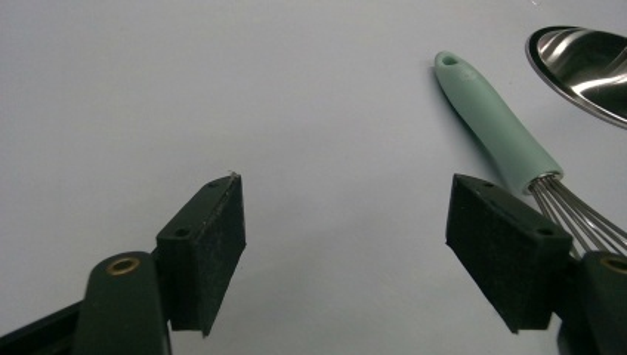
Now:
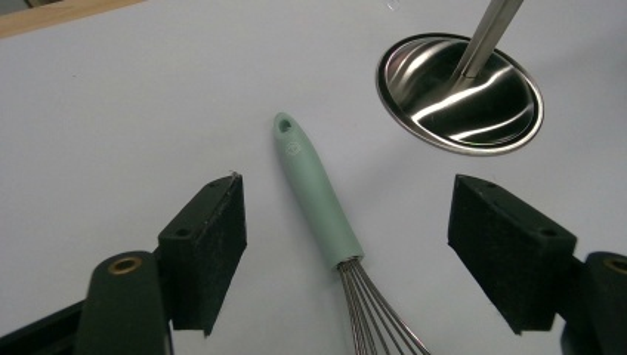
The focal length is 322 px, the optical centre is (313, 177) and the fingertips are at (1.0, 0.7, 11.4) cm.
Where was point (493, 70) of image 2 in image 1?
out of view
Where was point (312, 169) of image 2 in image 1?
[490, 94]
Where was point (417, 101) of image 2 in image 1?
[578, 73]
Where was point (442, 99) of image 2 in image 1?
[610, 75]
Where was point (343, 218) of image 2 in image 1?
[530, 140]
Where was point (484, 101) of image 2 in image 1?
out of view
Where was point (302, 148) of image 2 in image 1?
[476, 76]
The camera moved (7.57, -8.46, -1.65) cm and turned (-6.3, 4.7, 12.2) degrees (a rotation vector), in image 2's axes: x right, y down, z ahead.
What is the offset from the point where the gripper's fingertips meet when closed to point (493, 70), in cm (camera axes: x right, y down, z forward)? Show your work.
Same point in image 1: out of view, so can't triangulate
Depth: about 29.1 cm
Right of the camera: about 16.4 cm
Down from the camera: about -9.8 cm
From the fingertips = (right, down, depth) - fingertips = (16.4, -9.8, 29.1) - (1.0, 0.7, 11.4) = (15.4, -10.5, 17.7) cm
If I closed now, would that point be between the fingertips? no
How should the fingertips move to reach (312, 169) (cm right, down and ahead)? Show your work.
Same point in image 1: (490, 94)
Lens distortion: small
Without the rotation = (490, 94) rotated by (6.3, -4.7, -12.2) degrees = (439, 26)
Parallax in y = 26 - 169 = -143 px
Pixels from centre = 26 - 177 = -151 px
Depth = (focal length * move down - pixels from centre * move ahead) / parallax = (322 * (-8.46) - (-151) * (-1.65)) / (-143) = (-2724.12 - 249.15) / (-143) = -2973.27 / (-143) = 20.8 cm
Right of the camera = (x - centre x) * depth / focal length = (312 - 313) * 20.8 / 322 = -0.1 cm
Down from the camera = (y - centre y) * depth / focal length = (169 - 177) * 20.8 / 322 = -0.5 cm
From the fingertips = (right, down, depth) - fingertips = (-0.1, -0.5, 20.8) - (1.0, 0.7, 11.4) = (-1.1, -1.2, 9.4) cm
If I closed now, would that point be between the fingertips? no
